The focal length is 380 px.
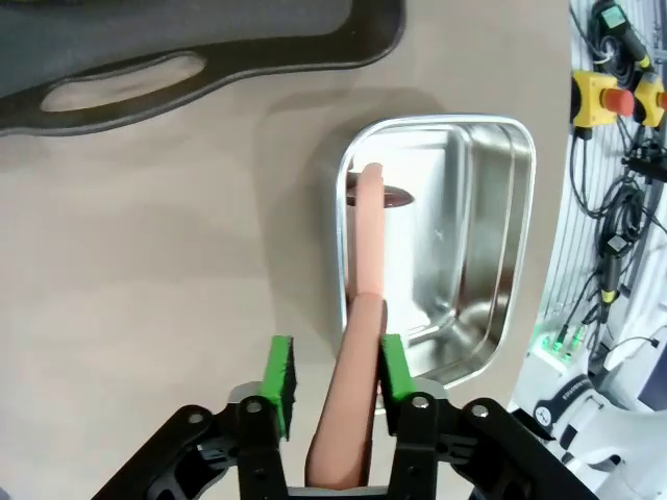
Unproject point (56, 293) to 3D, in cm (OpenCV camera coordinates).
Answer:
(-16.5, 2.2, 18.5)

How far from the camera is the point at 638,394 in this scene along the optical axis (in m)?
0.75

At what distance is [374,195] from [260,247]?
0.269ft

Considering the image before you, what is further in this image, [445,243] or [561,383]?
[561,383]

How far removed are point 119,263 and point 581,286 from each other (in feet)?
2.54

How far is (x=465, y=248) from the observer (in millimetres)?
271

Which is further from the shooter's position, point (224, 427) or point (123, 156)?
point (123, 156)

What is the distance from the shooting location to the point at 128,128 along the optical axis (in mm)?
168

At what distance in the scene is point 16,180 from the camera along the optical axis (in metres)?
0.15

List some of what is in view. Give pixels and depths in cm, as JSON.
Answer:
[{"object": "steel pan", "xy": [501, 259], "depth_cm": 24.2}]

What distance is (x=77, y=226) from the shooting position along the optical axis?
0.18m

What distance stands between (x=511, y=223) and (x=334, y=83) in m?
0.14

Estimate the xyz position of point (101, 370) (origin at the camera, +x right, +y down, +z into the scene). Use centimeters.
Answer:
(-15.5, 7.7, 21.5)

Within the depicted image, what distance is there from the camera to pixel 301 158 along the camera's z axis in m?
0.21

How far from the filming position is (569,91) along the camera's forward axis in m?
0.26

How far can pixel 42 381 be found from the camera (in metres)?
0.20

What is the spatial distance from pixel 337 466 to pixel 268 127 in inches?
6.58

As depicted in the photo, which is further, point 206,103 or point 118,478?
point 206,103
